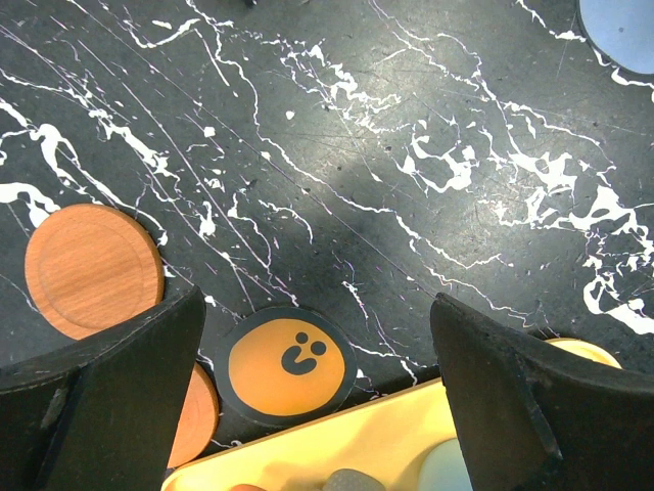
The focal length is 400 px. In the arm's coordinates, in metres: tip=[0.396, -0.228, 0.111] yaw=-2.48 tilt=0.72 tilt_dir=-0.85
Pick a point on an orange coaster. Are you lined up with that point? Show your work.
Orange coaster: pixel (198, 418)
Spot straight below the gripper: (325, 255)
Offset right in the image ≈ -0.082 m
Offset up in the image ≈ -0.109 m
Image right, in the arm's axes = (cos(yaw), sin(yaw)) = (cos(-2.48), sin(-2.48)) = (-0.789, -0.614)
Image up, in the arm's axes = (-sin(yaw), cos(yaw)) = (0.614, -0.789)
Move = offset right * image right + offset up * image up = -0.082 * (-0.789, -0.614) + (-0.109) * (0.614, -0.789) = (-0.002, 0.136) m
Target = tip + move = (0.396, -0.228) + (-0.002, 0.136) = (0.394, -0.092) m
Length of the move = sqrt((-0.002)^2 + 0.136^2) = 0.136 m
Lined up (within 0.02 m)? 0.136 >= 0.02, so no
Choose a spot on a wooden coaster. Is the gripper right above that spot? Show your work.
Wooden coaster: pixel (94, 275)
Spot straight below the gripper: (325, 255)
Offset right in the image ≈ -0.145 m
Offset up in the image ≈ -0.014 m
Image right, in the arm's axes = (cos(yaw), sin(yaw)) = (cos(-2.48), sin(-2.48)) = (-0.789, -0.614)
Image up, in the arm's axes = (-sin(yaw), cos(yaw)) = (0.614, -0.789)
Move = offset right * image right + offset up * image up = -0.145 * (-0.789, -0.614) + (-0.014) * (0.614, -0.789) = (0.106, 0.100) m
Target = tip + move = (0.396, -0.228) + (0.106, 0.100) = (0.502, -0.128) m
Length of the move = sqrt(0.106^2 + 0.100^2) = 0.146 m
Lined up (within 0.02 m)? 0.146 >= 0.02, so no
